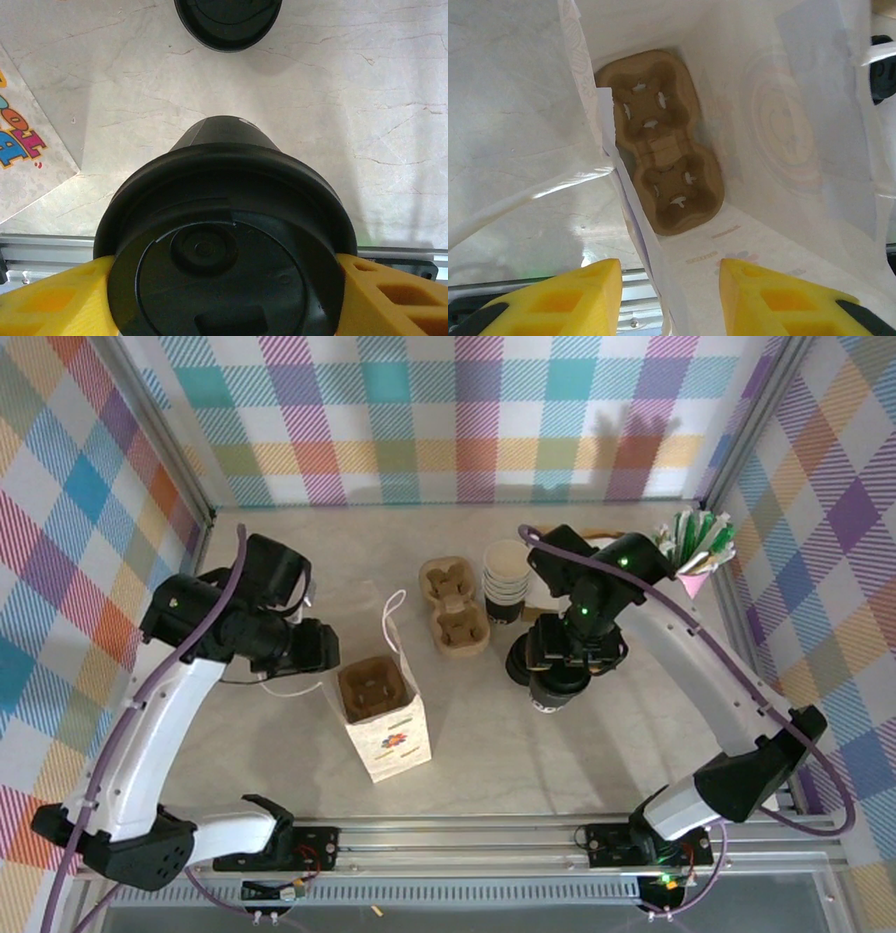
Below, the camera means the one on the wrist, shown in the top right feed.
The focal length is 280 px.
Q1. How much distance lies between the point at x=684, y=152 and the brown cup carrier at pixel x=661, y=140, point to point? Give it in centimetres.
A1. ~3.2 centimetres.

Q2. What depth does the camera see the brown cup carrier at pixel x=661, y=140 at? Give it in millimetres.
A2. ~324 millimetres.

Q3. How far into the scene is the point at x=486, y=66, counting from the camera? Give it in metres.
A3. ~0.311 metres.

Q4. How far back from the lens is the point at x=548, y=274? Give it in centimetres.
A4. ~36.0 centimetres.

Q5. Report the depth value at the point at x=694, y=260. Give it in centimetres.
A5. ~27.9 centimetres.

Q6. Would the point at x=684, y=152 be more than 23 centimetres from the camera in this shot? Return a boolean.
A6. True

